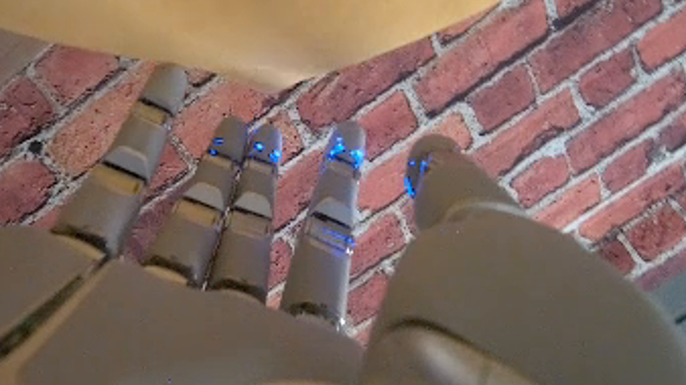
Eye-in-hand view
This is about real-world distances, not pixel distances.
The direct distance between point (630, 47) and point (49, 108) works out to 29.2 in.
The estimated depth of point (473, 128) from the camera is 24.9 in.
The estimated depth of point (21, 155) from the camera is 19.3 in.
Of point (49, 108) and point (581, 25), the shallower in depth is point (49, 108).
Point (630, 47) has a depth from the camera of 25.8 in.
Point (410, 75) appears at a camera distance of 23.0 in.
